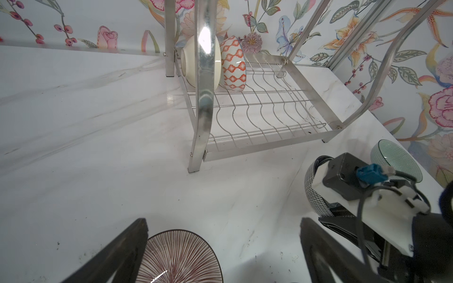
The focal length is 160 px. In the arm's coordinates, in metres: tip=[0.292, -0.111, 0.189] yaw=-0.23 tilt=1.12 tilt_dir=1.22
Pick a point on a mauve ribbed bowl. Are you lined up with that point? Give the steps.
Mauve ribbed bowl: at (180, 257)
Going straight down, the gripper lands at: (196, 248)
Gap right in the image ~ -0.018 m
Gap up in the image ~ -0.007 m
Image right, in the arm's axes = (cos(yaw), sin(yaw)) = (cos(-0.23), sin(-0.23)) = (0.974, -0.228)
Image up, in the arm's axes = (-sin(yaw), cos(yaw)) = (0.228, 0.974)
Move = gap right * image right + gap up * image up = -0.018 * (0.974, -0.228) + (-0.007) * (0.228, 0.974) = (-0.019, -0.003) m
Target = tip + move = (0.292, -0.111) + (-0.019, -0.003) = (0.273, -0.114) m
Length of the move = sqrt((-0.019)**2 + (-0.003)**2) = 0.019 m
Lined up (within 0.02 m)? 0.019 < 0.02, so yes
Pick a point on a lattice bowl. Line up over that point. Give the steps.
Lattice bowl: at (233, 66)
Going straight down, the gripper lands at: (196, 248)
Gap right in the image ~ 0.043 m
Gap up in the image ~ 0.297 m
Image right, in the arm's axes = (cos(yaw), sin(yaw)) = (cos(-0.23), sin(-0.23)) = (0.974, -0.228)
Image up, in the arm's axes = (-sin(yaw), cos(yaw)) = (0.228, 0.974)
Move = gap right * image right + gap up * image up = 0.043 * (0.974, -0.228) + 0.297 * (0.228, 0.974) = (0.110, 0.279) m
Target = tip + move = (0.292, -0.111) + (0.110, 0.279) = (0.402, 0.168) m
Length of the move = sqrt(0.110**2 + 0.279**2) = 0.300 m
Lined up before moving (within 0.02 m)? 0.300 >= 0.02, so no
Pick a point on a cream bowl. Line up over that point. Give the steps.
Cream bowl: at (190, 64)
Going straight down, the gripper lands at: (196, 248)
Gap right in the image ~ -0.045 m
Gap up in the image ~ 0.282 m
Image right, in the arm's axes = (cos(yaw), sin(yaw)) = (cos(-0.23), sin(-0.23)) = (0.974, -0.228)
Image up, in the arm's axes = (-sin(yaw), cos(yaw)) = (0.228, 0.974)
Move = gap right * image right + gap up * image up = -0.045 * (0.974, -0.228) + 0.282 * (0.228, 0.974) = (0.020, 0.285) m
Target = tip + move = (0.292, -0.111) + (0.020, 0.285) = (0.312, 0.174) m
Length of the move = sqrt(0.020**2 + 0.285**2) = 0.286 m
Lined up before moving (within 0.02 m)? 0.286 >= 0.02, so no
